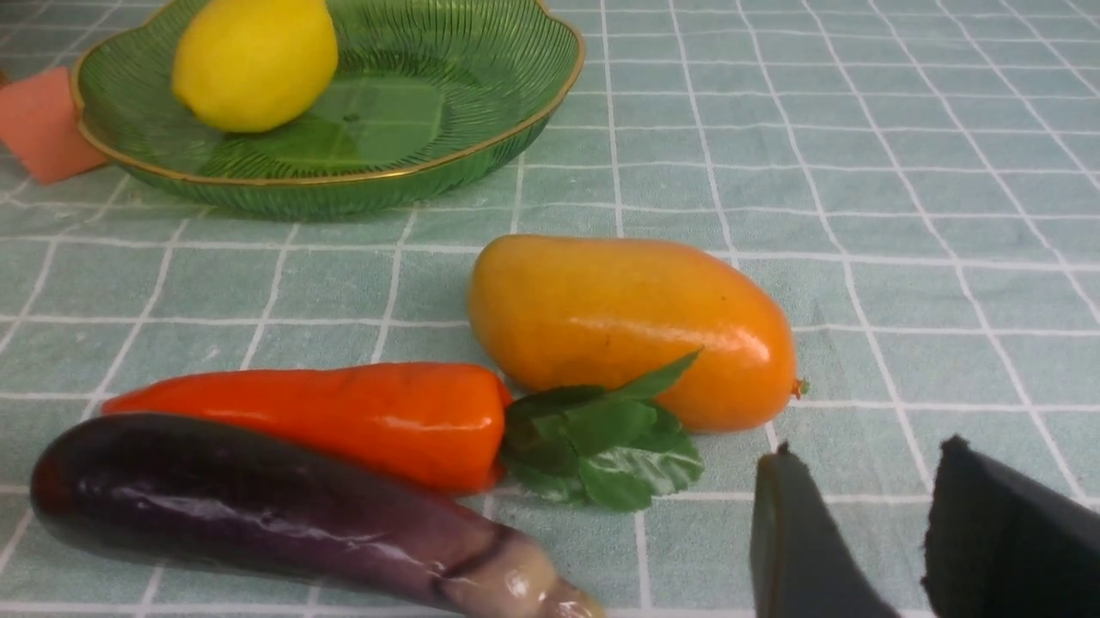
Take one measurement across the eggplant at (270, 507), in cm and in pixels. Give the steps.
Real size ~ 14.4 cm
Opposite edges: (33, 468), (544, 553)
Size in pixels = sqrt((544 - 33)**2 + (553 - 468)**2) = 518 px
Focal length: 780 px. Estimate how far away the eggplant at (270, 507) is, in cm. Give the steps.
Depth = focal length * real size / size in pixels = 780 * 14.4 / 518 = 21.7 cm
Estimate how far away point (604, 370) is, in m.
0.25
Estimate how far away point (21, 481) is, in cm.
25.5
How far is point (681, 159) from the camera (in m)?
0.41
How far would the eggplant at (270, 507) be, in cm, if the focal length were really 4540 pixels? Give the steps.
Depth = focal length * real size / size in pixels = 4540 * 14.4 / 518 = 126.2 cm
